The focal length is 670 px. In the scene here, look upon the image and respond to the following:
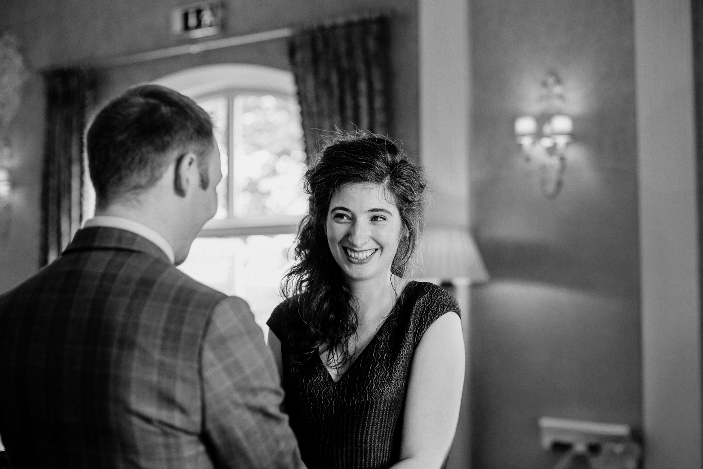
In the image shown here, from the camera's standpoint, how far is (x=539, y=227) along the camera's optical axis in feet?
13.8

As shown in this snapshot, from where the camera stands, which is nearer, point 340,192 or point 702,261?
point 340,192

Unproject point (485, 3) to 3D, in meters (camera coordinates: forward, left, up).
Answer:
(4.46, -0.89, 1.54)

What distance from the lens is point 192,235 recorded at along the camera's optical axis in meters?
1.20

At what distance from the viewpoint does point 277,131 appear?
5586 mm

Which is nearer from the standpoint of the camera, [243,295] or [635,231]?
[635,231]

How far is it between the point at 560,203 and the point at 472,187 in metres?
0.58

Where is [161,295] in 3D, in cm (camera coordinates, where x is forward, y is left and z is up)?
(107, 30, -10)

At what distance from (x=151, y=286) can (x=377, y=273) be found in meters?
0.85

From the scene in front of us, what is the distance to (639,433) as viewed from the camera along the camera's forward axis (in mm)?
3915

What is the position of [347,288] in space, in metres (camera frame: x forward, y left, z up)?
(1.88, 0.01, -0.15)

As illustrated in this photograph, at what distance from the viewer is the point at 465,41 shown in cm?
448

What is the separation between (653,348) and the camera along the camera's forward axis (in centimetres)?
387

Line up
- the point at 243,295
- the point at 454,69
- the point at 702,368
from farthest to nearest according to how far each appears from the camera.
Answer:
the point at 243,295 > the point at 454,69 > the point at 702,368

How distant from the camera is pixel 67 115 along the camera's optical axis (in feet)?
19.9

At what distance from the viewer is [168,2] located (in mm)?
5743

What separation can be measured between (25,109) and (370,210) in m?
5.72

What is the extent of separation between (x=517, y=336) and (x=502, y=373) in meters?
0.26

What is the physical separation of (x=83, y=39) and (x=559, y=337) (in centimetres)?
489

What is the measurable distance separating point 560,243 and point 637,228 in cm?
45

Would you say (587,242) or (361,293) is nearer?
(361,293)

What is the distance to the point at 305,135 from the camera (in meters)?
4.88

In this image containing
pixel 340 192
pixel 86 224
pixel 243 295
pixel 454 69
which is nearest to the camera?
pixel 86 224
